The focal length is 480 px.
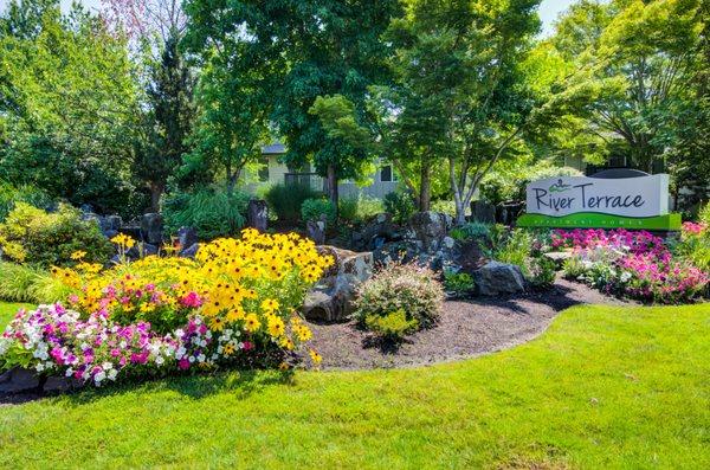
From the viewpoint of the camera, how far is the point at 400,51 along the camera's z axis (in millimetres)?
8852

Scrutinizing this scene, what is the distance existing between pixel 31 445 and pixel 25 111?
53.1 ft

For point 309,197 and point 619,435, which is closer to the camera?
point 619,435

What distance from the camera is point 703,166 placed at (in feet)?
46.9

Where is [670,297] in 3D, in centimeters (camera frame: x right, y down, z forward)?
(436, 87, 659)

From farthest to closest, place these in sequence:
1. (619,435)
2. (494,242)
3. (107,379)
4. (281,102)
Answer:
(281,102) > (494,242) > (107,379) > (619,435)

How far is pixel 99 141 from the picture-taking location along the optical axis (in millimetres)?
13203

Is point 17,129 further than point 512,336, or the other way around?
point 17,129

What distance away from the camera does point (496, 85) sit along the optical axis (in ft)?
32.3

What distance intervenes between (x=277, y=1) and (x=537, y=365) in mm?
9780

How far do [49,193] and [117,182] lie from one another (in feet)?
5.51

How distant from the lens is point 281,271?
4.23m

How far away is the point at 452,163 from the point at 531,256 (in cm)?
244

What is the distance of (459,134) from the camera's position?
9.91 meters

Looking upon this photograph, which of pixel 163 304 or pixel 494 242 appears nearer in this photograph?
pixel 163 304

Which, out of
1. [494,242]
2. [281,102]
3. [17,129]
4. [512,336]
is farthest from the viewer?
[17,129]

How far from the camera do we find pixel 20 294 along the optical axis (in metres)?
6.64

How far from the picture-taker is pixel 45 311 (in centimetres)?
407

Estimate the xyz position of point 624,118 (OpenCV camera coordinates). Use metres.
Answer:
(8.80, -3.79, 15.56)

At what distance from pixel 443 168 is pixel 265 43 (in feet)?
17.3

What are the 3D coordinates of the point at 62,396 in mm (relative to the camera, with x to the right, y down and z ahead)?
(-2236, 1228, 3635)

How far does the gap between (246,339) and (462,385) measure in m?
1.87

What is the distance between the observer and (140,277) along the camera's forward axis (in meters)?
4.59
